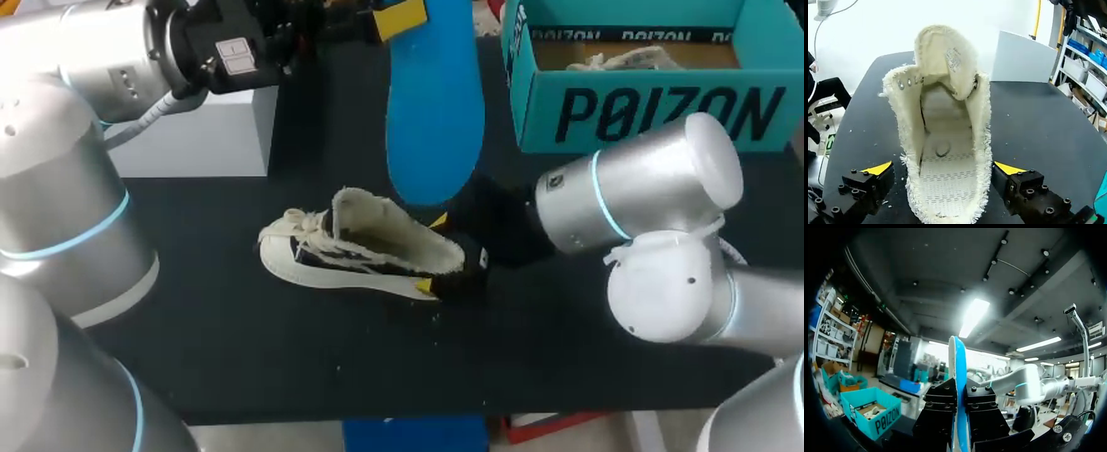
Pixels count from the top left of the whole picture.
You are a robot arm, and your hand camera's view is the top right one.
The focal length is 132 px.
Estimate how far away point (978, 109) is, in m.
0.114
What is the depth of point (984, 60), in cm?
33.7
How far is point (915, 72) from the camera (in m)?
0.146
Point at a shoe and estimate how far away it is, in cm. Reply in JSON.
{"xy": [943, 115], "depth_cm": 20.8}
